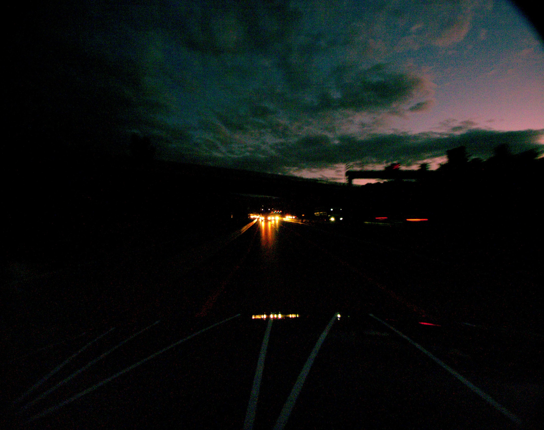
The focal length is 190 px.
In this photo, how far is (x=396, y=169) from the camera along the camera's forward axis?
76.2ft

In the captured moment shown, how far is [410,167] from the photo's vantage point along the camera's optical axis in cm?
2358

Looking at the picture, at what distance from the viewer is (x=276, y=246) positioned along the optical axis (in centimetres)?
1031

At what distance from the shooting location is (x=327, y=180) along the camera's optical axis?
37547 millimetres

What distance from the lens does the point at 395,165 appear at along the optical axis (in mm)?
23286

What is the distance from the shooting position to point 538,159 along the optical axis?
93.0ft

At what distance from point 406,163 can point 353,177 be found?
642 cm

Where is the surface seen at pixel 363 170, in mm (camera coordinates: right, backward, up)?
(11154, -23502, 5693)

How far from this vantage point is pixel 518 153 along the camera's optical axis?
2952cm

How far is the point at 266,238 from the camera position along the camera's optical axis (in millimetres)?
13476

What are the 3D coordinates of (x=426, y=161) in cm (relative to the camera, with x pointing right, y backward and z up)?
(1877, -2332, 680)

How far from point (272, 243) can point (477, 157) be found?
62074 millimetres

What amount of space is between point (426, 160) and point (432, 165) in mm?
1138

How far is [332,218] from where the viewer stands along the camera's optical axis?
43.8 m

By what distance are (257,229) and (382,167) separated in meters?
17.0

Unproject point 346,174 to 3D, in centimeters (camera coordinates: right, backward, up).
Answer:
(923, -2409, 538)
